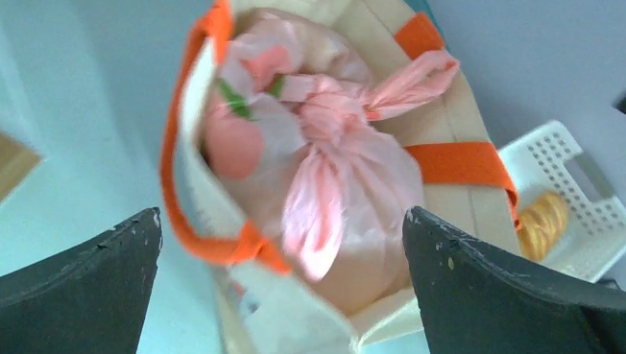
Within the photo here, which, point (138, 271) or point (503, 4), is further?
point (503, 4)

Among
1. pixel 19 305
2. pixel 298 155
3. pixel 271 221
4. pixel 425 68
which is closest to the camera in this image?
pixel 19 305

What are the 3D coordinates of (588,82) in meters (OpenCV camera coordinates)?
(0.412, -0.142, 0.642)

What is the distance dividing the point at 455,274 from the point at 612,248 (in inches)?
26.77

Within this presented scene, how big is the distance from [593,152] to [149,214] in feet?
2.38

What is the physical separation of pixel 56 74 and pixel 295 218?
0.40 m

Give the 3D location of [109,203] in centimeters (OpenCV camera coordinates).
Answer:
(-22.4, 3.0, 43.9)

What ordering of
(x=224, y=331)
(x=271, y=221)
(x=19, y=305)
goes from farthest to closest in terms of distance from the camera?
(x=224, y=331)
(x=271, y=221)
(x=19, y=305)

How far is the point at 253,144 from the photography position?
0.28 m

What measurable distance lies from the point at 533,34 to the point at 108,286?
75.3 centimetres

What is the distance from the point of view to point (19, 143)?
16.23 inches

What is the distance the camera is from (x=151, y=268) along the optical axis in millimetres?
135

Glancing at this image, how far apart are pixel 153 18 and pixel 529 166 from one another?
0.65 meters

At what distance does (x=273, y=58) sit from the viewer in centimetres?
34.0

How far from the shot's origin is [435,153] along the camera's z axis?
14.91 inches

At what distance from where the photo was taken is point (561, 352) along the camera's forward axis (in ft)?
0.22

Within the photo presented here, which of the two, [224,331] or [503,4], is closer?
[224,331]

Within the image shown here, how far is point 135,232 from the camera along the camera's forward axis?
122mm

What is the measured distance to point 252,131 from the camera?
287 mm

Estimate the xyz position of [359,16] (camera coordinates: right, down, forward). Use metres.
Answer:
(0.045, -0.157, 0.404)

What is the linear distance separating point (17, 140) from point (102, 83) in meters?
0.12

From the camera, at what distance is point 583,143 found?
677 millimetres

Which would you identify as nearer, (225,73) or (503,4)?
(225,73)
